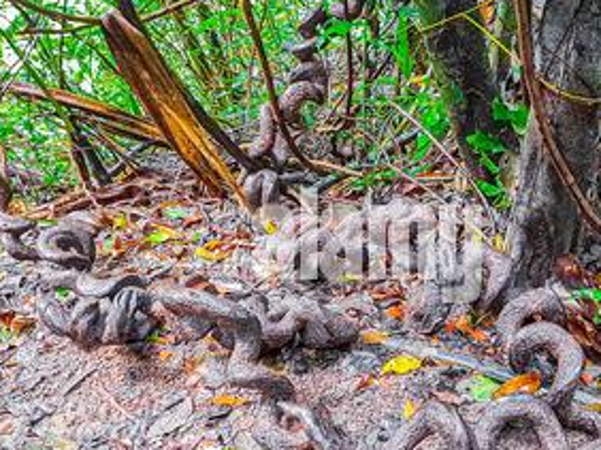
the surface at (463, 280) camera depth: 73.9 in
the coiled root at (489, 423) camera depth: 56.6 in
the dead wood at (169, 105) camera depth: 87.2 in
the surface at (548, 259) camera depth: 75.7 in
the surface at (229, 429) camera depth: 63.9 in
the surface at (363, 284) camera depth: 83.9 in
